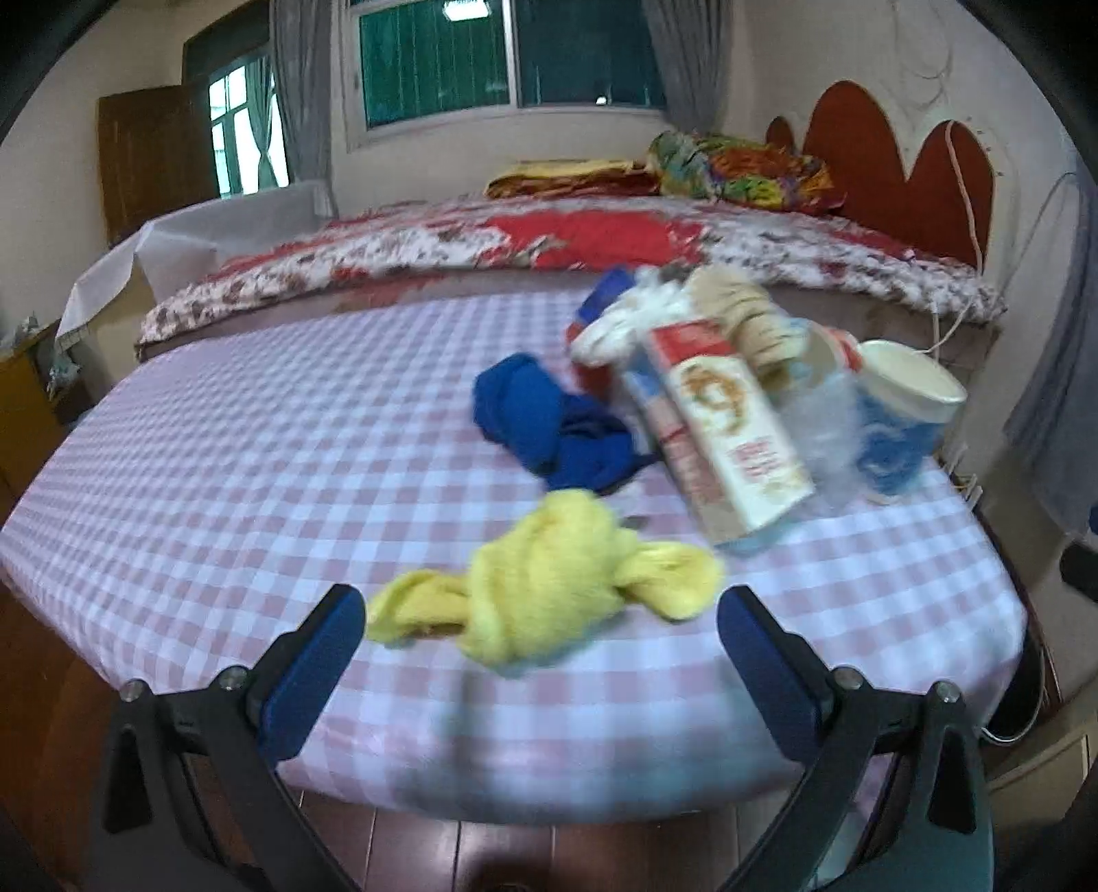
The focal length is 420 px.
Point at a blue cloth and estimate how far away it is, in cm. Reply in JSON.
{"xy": [550, 426], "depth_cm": 23.0}
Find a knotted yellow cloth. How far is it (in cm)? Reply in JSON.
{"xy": [550, 591], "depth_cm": 13.7}
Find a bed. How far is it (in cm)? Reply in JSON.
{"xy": [550, 241], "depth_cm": 53.0}
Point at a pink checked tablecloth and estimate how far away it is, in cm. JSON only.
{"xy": [241, 440], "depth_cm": 31.0}
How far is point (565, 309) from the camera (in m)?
0.467
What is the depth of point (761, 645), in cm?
8.0
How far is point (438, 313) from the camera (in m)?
0.496
